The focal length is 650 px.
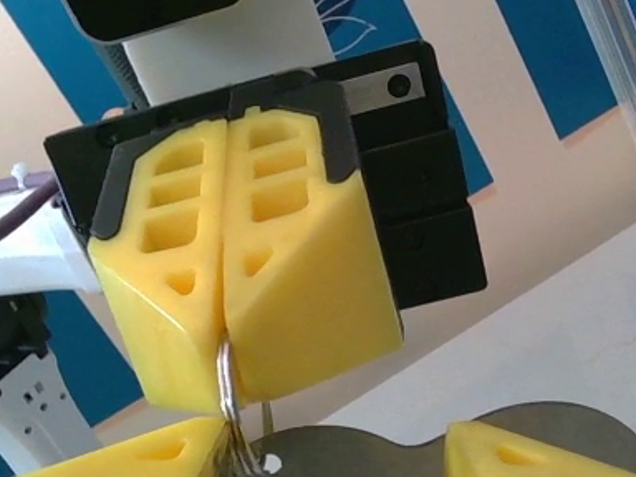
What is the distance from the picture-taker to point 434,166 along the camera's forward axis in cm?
16.3

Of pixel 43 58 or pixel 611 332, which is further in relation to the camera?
pixel 43 58

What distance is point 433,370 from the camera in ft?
2.65

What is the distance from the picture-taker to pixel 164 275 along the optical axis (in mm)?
101

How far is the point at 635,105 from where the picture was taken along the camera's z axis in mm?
865

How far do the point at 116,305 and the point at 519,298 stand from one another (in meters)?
0.79

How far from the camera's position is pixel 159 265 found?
10.3cm

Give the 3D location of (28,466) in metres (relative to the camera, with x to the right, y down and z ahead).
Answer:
(-0.212, 0.167, 0.484)

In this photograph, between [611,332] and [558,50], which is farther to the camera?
[558,50]

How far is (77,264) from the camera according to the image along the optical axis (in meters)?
0.32

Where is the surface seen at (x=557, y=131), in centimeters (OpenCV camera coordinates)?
(32.5, -14.5, 87.1)

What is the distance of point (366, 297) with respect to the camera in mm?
107

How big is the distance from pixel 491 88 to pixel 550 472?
822mm

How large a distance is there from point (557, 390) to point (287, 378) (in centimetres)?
63.0

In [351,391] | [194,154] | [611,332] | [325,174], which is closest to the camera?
[325,174]

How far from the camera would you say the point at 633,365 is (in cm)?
63.4

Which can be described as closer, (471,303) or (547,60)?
(547,60)

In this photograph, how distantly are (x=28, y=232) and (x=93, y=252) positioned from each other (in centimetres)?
24.1

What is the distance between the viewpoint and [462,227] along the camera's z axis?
16.5 centimetres

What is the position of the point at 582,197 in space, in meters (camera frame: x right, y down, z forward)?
(0.371, -0.057, 0.902)

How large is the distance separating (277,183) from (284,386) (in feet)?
0.12

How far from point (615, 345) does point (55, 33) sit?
2.304 ft

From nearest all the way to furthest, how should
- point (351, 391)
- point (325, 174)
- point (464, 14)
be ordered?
point (325, 174)
point (464, 14)
point (351, 391)
